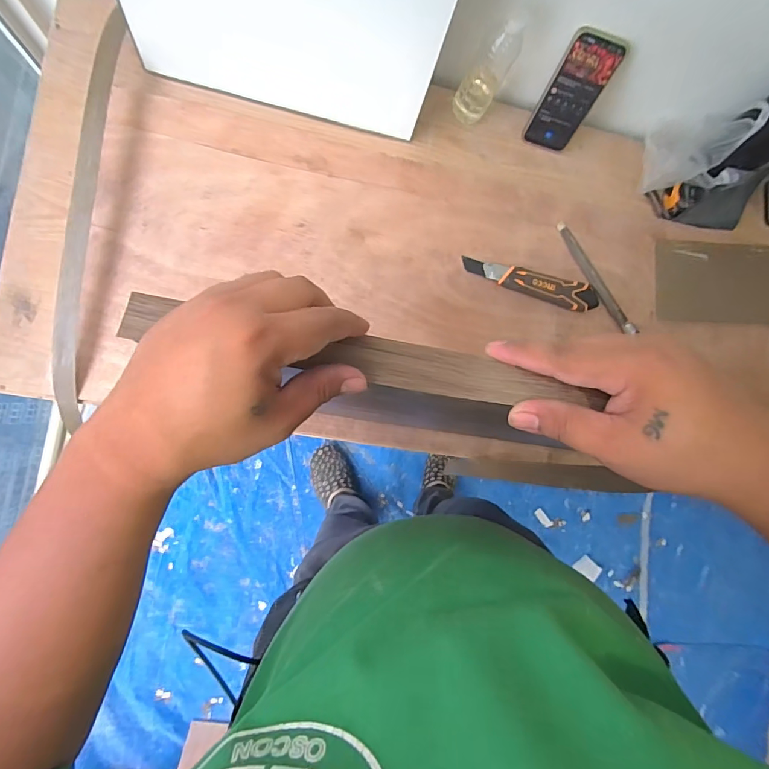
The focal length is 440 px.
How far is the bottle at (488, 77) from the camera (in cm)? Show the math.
Edges: (521, 18), (459, 120)
Real span across the view: about 17.7 cm
Apparent span = sqrt((521 - 459)^2 + (120 - 18)^2) = 119 px
Distance from the camera = focal length * real span / apparent span = 440 * 17.7 / 119 = 65.4 cm
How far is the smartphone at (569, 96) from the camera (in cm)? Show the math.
Edges: (606, 33), (544, 148)
Real span across the view: about 20.3 cm
Apparent span = sqrt((606 - 544)^2 + (148 - 33)^2) = 131 px
Distance from the camera = focal length * real span / apparent span = 440 * 20.3 / 131 = 68.2 cm
